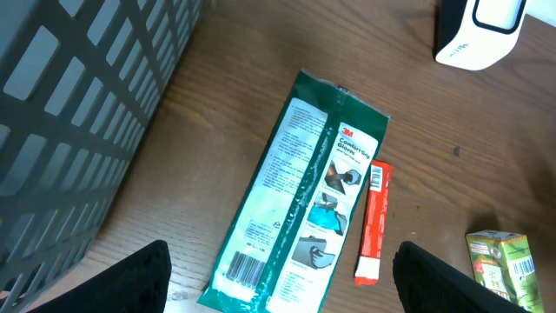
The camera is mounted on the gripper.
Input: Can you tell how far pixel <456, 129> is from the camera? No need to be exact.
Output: 16 inches.
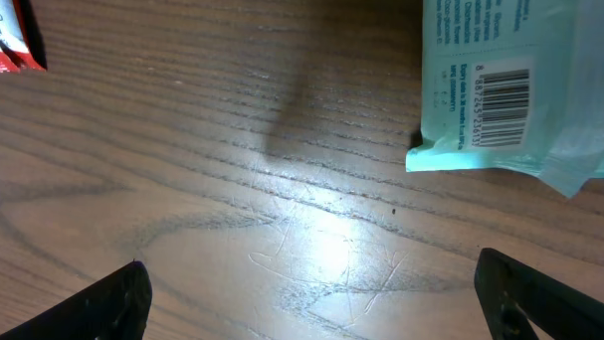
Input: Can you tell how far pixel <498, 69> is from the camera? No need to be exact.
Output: 3 inches.
